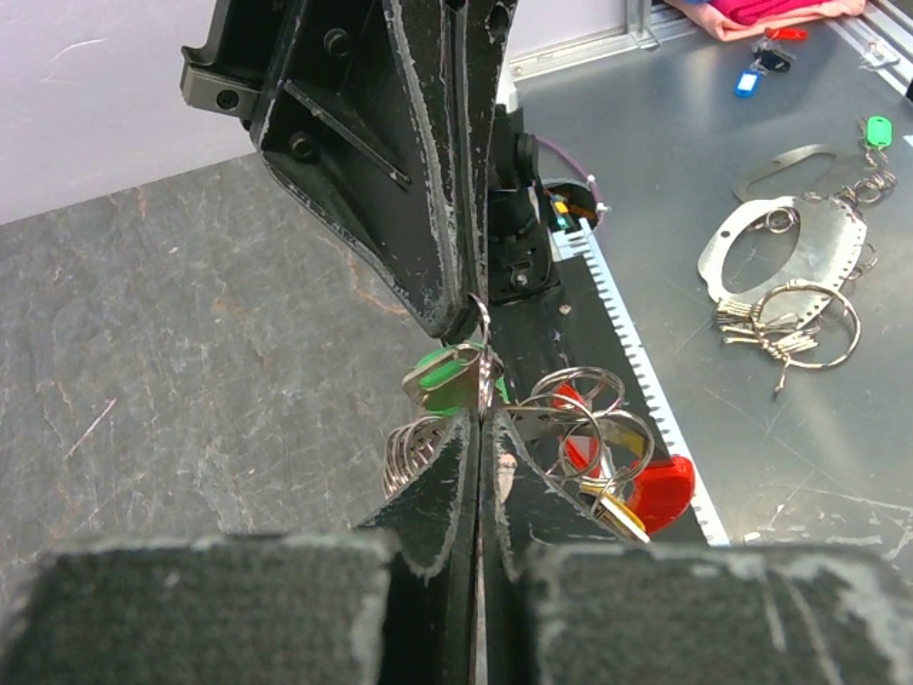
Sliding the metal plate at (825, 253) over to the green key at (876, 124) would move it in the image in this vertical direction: up.
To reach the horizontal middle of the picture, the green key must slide left.
